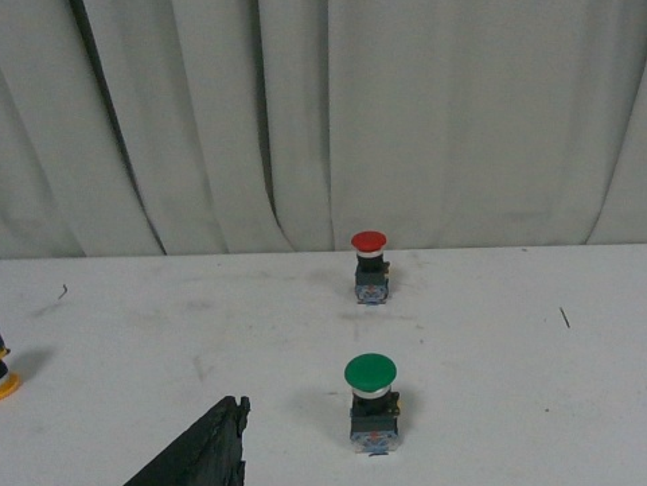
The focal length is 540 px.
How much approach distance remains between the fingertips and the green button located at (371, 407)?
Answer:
About 8.6 inches.
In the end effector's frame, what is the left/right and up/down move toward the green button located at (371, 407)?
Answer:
Left by 1.1 inches / down by 8.3 inches.
